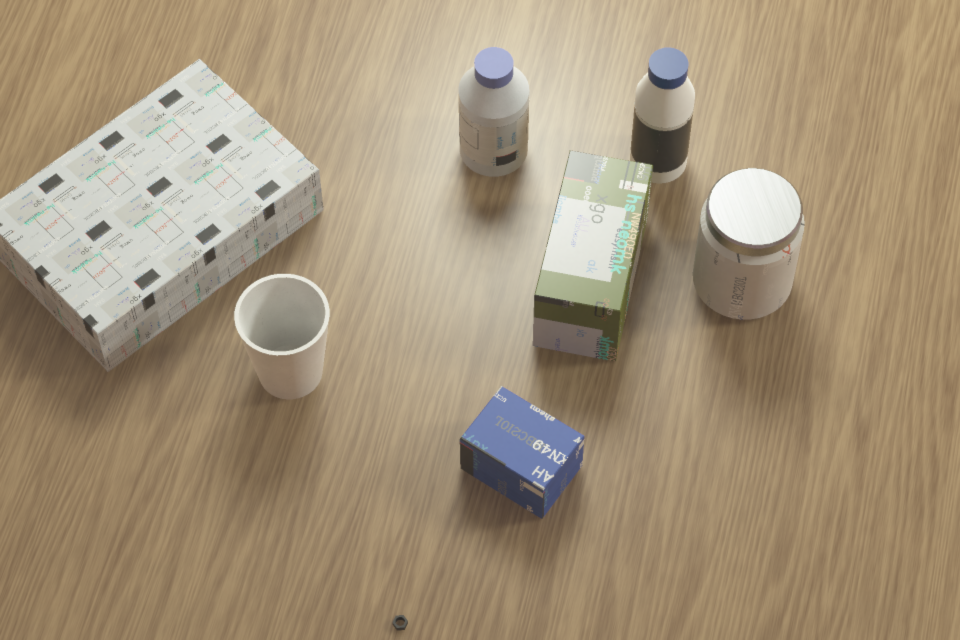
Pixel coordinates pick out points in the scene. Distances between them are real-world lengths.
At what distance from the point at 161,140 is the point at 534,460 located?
0.397 m

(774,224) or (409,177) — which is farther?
(409,177)

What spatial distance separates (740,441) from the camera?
1.742m

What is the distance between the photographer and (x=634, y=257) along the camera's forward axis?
5.784 ft

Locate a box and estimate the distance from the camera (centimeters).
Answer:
(155, 213), 177.9 centimeters

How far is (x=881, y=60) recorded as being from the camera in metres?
1.922

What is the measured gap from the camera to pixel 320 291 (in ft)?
5.615

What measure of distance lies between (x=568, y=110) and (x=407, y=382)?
283 millimetres

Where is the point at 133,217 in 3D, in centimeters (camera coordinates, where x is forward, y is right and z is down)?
(177.7, -26.3, -7.8)

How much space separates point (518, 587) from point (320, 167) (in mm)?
398

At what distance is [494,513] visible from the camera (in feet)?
5.620

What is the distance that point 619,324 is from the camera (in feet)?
5.678

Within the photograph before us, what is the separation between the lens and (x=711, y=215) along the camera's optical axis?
1.720 metres

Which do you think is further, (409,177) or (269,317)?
(409,177)

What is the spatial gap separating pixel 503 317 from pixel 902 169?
0.347 m

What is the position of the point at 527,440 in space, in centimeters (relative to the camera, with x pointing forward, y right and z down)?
(168.9, 3.4, 8.7)

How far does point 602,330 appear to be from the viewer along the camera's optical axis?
5.715 ft
